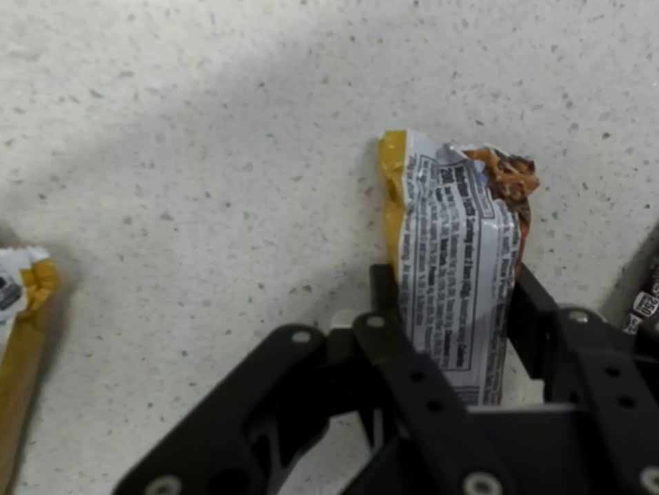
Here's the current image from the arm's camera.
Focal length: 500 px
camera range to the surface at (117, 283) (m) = 0.172
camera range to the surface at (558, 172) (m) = 0.164
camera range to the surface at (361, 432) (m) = 0.202
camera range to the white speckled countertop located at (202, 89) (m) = 0.150
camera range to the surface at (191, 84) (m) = 0.149
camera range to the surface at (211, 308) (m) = 0.177
